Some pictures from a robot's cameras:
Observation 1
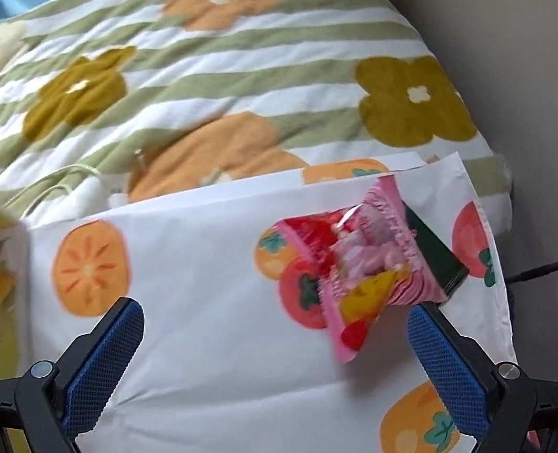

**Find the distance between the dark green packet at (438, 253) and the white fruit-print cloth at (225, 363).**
203 millimeters

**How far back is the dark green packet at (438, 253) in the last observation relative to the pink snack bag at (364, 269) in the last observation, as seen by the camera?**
54 millimeters

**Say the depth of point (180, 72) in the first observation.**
589 millimeters

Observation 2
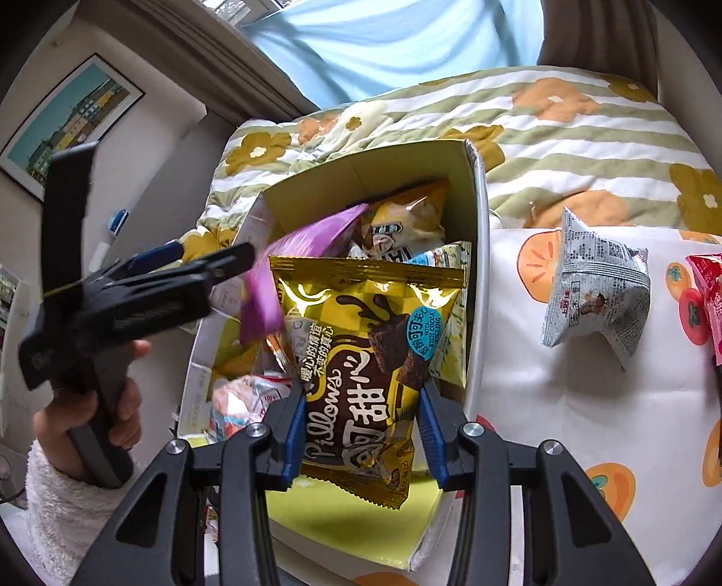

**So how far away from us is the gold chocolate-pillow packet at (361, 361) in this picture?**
101 millimeters

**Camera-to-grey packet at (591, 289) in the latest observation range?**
140 millimeters

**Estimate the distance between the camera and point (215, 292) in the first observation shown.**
258 millimeters

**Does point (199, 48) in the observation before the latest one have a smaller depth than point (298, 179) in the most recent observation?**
no

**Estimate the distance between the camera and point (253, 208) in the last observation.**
299 millimeters

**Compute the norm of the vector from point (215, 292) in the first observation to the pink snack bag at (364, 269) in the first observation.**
122 millimeters

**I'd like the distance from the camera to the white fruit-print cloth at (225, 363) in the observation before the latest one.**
234 millimeters

